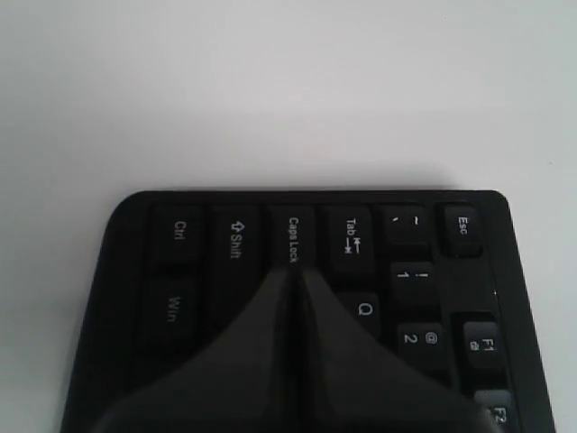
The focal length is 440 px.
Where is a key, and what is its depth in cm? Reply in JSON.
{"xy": [293, 230], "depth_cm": 14.6}
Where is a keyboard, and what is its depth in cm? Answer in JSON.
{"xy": [421, 265], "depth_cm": 14.4}
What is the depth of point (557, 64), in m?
0.207
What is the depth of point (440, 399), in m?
0.058
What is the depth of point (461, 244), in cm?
14.7
